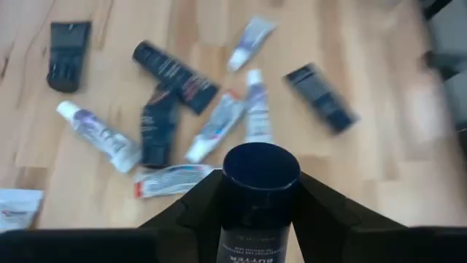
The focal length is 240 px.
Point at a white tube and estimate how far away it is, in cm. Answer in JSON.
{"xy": [229, 109], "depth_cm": 27.9}
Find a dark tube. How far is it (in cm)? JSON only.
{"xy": [261, 167], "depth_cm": 8.9}
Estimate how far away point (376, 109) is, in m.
0.33
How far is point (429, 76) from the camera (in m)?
0.36
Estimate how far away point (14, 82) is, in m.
0.27
